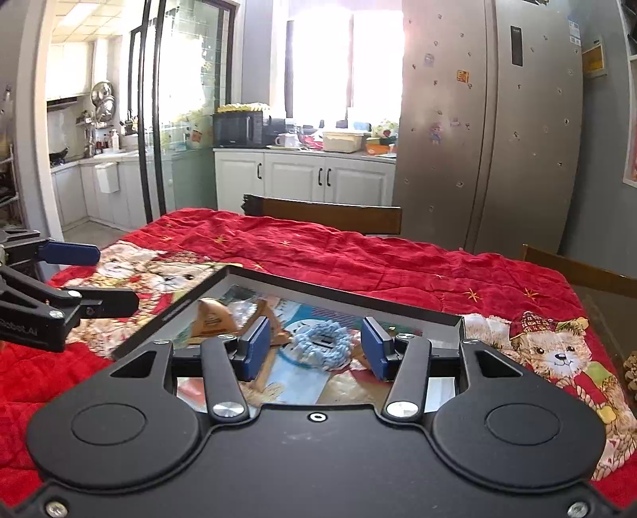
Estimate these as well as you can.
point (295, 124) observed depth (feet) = 6.8
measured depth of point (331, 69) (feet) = 6.6
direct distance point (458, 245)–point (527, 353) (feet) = 3.7
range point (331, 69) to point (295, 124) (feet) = 1.8
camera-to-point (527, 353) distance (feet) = 1.0
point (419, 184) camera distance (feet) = 4.3
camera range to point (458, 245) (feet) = 4.3
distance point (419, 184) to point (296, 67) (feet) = 5.1
